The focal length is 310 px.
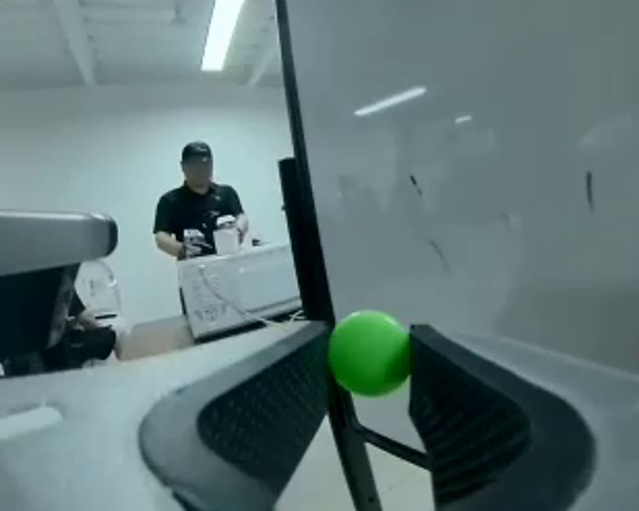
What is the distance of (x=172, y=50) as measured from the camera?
95.61 inches

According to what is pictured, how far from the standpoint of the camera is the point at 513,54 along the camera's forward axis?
0.436 feet

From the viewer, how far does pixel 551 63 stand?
0.389 feet

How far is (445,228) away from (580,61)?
0.135 meters

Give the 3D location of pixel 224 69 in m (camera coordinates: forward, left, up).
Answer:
(2.912, 1.081, 1.902)

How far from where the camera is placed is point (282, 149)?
319.9 cm

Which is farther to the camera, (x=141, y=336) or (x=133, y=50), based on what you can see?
(x=133, y=50)

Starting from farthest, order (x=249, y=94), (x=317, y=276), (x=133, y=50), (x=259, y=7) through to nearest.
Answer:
(x=249, y=94), (x=133, y=50), (x=259, y=7), (x=317, y=276)

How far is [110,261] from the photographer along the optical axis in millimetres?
2639

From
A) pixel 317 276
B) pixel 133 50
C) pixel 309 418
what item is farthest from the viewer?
pixel 133 50

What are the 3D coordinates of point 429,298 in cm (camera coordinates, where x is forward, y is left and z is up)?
(23.3, -8.2, -3.5)

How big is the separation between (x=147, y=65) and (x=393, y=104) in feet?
11.208

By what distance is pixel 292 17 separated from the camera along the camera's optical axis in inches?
11.42

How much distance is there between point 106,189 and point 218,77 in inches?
61.38

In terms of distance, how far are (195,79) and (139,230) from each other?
5.191 ft

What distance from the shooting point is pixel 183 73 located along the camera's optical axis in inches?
108.54

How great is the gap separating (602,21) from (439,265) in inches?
7.32

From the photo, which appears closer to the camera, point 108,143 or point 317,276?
point 317,276

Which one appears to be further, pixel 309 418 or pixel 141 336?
pixel 141 336

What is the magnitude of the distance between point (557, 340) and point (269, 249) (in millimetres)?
1012

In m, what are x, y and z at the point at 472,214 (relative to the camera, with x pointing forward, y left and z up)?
(0.186, -0.098, 0.024)

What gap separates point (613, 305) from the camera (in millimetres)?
130

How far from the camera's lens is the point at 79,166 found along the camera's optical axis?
2.488 metres
